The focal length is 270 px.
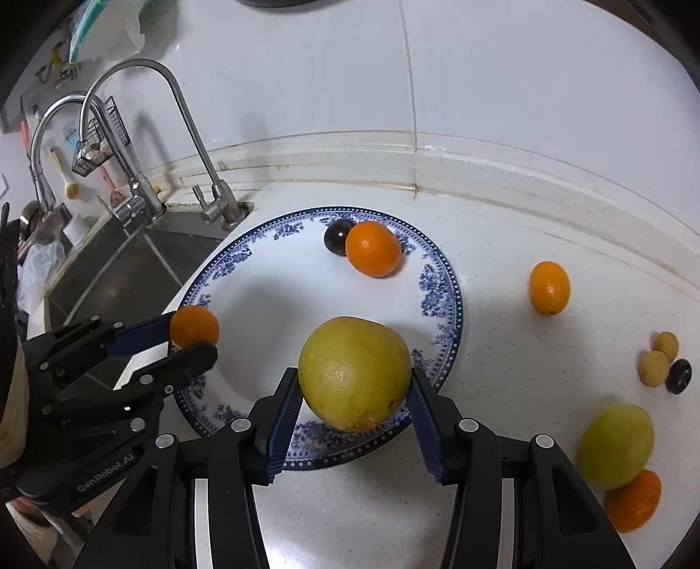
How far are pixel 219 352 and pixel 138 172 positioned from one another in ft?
1.492

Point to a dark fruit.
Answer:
[678,375]

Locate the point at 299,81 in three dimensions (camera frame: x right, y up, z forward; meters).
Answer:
(-0.061, 0.244, 0.222)

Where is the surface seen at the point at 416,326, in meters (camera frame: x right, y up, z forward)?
(0.038, -0.015, 0.159)

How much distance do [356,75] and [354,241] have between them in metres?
0.187

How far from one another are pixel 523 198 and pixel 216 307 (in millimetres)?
300

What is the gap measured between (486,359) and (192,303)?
8.86 inches

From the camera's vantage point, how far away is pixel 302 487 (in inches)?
4.60

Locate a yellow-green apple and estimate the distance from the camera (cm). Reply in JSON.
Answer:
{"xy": [355, 372], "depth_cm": 9.1}

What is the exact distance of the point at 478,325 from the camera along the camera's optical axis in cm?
16.2

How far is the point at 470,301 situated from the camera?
0.173 metres

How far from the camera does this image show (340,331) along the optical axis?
101mm

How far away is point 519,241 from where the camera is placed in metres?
0.201

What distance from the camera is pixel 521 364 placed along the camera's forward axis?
139 millimetres

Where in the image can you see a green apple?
(615,447)

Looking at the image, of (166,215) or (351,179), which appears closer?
(351,179)

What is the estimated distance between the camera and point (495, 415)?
125 millimetres

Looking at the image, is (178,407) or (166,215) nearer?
(178,407)

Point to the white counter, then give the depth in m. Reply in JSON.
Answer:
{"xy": [503, 350], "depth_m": 0.148}

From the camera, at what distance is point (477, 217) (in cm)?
22.8

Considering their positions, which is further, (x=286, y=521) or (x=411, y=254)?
(x=411, y=254)
